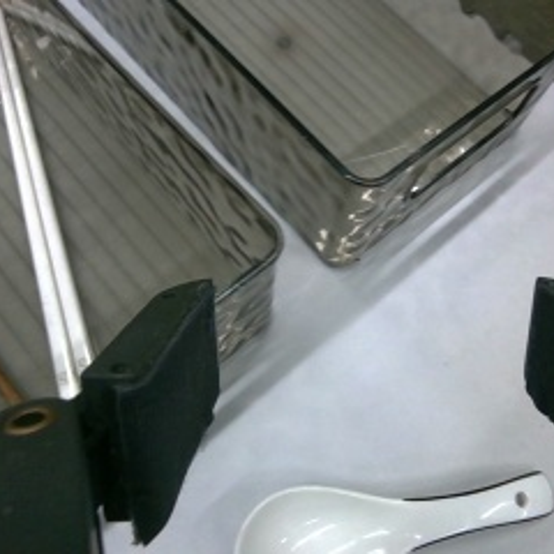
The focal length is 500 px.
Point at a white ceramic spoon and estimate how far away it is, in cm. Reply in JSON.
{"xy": [312, 520], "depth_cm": 19.6}
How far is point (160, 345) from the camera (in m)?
0.07
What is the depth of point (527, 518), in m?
0.20
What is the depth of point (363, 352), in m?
0.23
